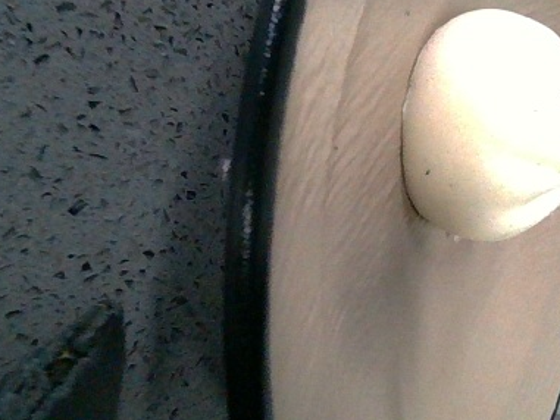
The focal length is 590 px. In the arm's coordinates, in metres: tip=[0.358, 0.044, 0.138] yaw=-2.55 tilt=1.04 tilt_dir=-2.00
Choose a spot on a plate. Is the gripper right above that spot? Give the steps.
Plate: pixel (344, 315)
Going straight down, the gripper lands at: (176, 289)
Offset right in the image ≈ 0.027 m
Offset up in the image ≈ -0.007 m
Image right, in the arm's axes = (cos(yaw), sin(yaw)) = (cos(-2.55), sin(-2.55)) = (-0.830, -0.558)
Image up, in the arm's axes = (-sin(yaw), cos(yaw)) = (0.558, -0.830)
Move = offset right × image right + offset up × image up = 0.027 × (-0.830, -0.558) + (-0.007) × (0.558, -0.830) = (-0.026, -0.009) m
Target = tip + move = (0.358, 0.044) + (-0.026, -0.009) = (0.332, 0.035) m
Distance to move = √((-0.026)² + (-0.009)²) = 0.028 m
Lined up (within 0.02 m)? 0.028 ≥ 0.02, so no
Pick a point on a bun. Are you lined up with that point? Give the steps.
Bun: pixel (499, 124)
Going straight down, the gripper lands at: (176, 289)
Offset right in the image ≈ 0.043 m
Offset up in the image ≈ 0.036 m
Image right, in the arm's axes = (cos(yaw), sin(yaw)) = (cos(-2.55), sin(-2.55)) = (-0.830, -0.558)
Image up, in the arm's axes = (-sin(yaw), cos(yaw)) = (0.558, -0.830)
Move = offset right × image right + offset up × image up = 0.043 × (-0.830, -0.558) + 0.036 × (0.558, -0.830) = (-0.016, -0.054) m
Target = tip + move = (0.358, 0.044) + (-0.016, -0.054) = (0.342, -0.010) m
Distance to move = √((-0.016)² + (-0.054)²) = 0.056 m
Lined up (within 0.02 m)? 0.056 ≥ 0.02, so no
